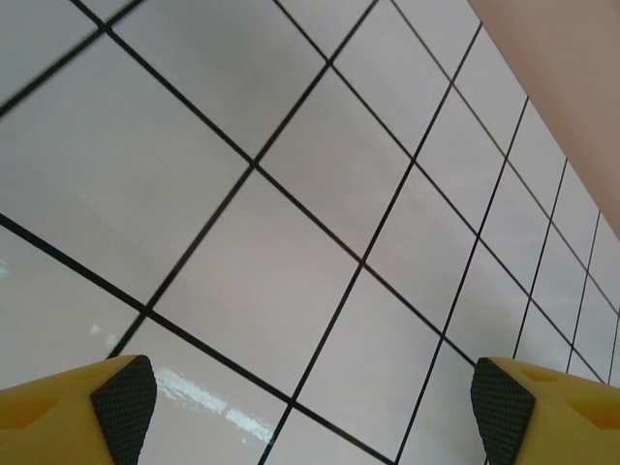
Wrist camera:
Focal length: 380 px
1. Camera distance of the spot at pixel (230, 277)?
0.211 metres or so.
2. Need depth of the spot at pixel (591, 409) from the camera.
Depth: 0.070 metres.
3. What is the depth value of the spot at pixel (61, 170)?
It's about 0.172 metres away.
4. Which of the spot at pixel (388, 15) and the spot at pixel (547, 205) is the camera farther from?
I'd go with the spot at pixel (547, 205).
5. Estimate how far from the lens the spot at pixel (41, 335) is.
Maybe 0.161 metres.
